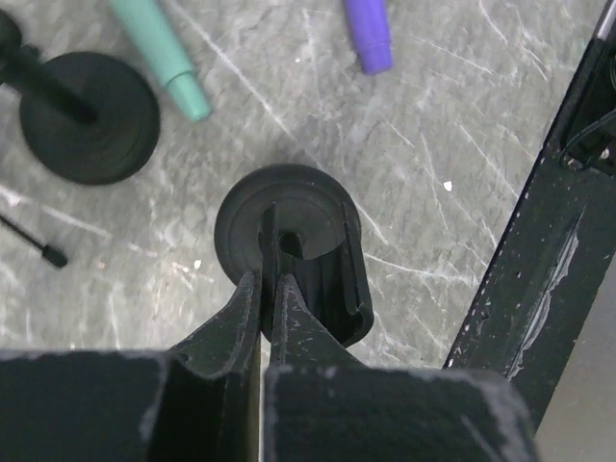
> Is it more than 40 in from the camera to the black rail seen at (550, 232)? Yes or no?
no
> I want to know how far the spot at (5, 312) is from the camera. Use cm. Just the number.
33.7
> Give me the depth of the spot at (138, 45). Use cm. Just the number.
32.5
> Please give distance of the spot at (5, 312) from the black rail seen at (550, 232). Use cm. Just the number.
50.6
